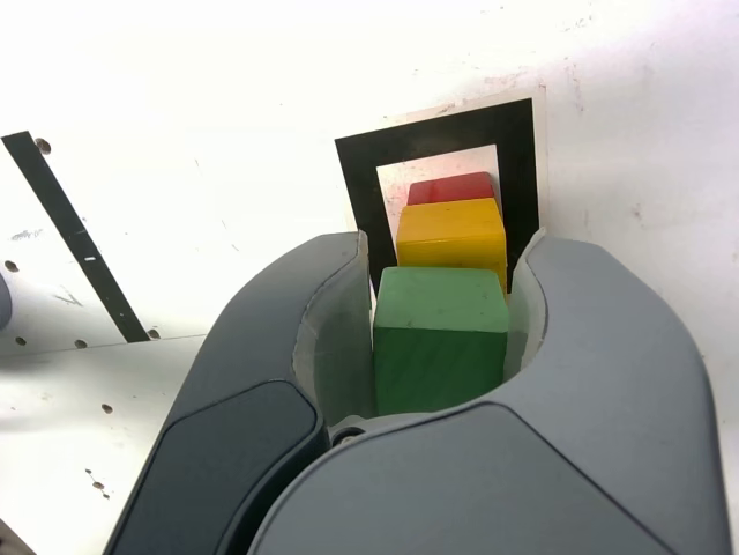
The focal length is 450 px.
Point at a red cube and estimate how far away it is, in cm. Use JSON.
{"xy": [470, 185], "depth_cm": 21.9}
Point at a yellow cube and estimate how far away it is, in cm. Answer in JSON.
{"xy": [460, 234], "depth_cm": 16.9}
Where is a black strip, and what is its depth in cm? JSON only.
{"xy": [21, 147], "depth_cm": 25.7}
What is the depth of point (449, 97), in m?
0.214
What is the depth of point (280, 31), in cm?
20.9
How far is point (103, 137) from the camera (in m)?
0.248
